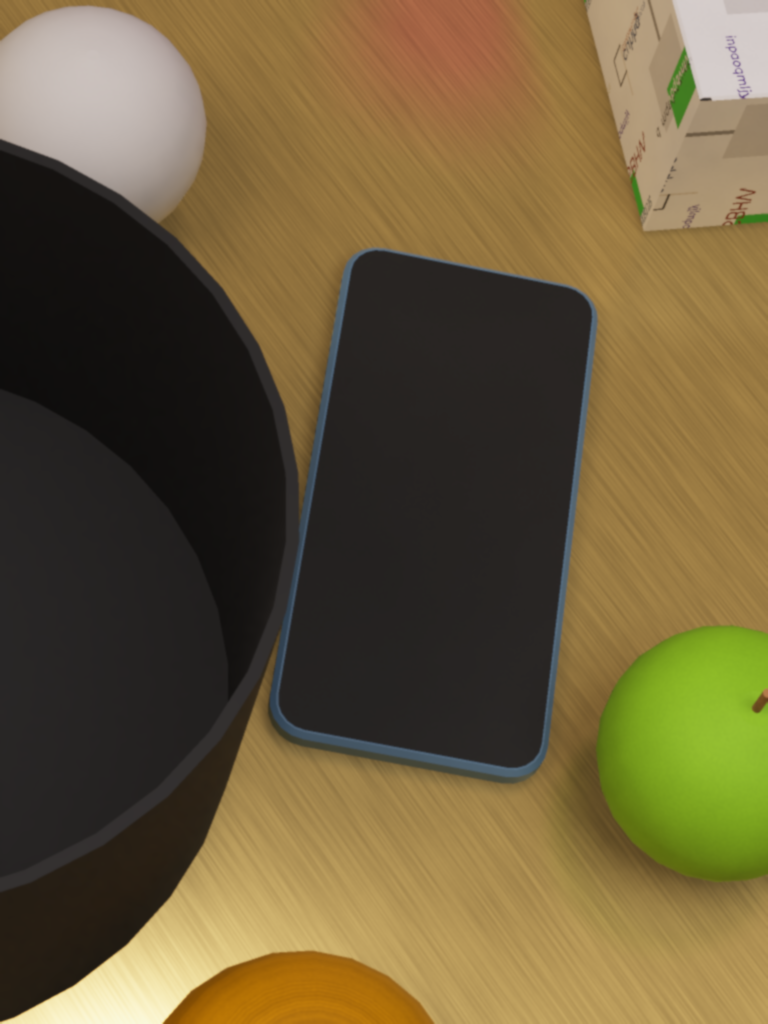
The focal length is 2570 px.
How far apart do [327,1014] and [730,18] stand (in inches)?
12.34

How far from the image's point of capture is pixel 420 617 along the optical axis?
0.696 metres

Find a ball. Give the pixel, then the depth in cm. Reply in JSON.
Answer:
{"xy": [105, 102], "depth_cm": 68.9}

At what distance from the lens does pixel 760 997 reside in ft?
2.201

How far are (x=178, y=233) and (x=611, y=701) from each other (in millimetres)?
197

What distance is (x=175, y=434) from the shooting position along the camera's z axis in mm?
672

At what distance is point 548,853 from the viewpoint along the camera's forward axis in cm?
68.0

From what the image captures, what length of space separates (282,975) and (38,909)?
63mm

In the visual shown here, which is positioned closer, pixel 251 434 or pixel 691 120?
pixel 251 434

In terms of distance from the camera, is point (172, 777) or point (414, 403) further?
point (414, 403)

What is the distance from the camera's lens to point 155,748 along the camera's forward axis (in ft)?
2.208

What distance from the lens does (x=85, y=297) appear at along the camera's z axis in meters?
0.656

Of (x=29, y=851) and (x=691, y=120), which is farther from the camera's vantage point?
(x=691, y=120)

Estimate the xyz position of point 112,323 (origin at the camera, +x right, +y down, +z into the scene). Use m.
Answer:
(-0.070, -0.048, 0.658)

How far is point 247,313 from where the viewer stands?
0.741 metres

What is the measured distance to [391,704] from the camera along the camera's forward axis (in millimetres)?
684

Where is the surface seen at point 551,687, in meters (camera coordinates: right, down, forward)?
(0.045, 0.047, 0.693)

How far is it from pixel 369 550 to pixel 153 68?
0.472 feet
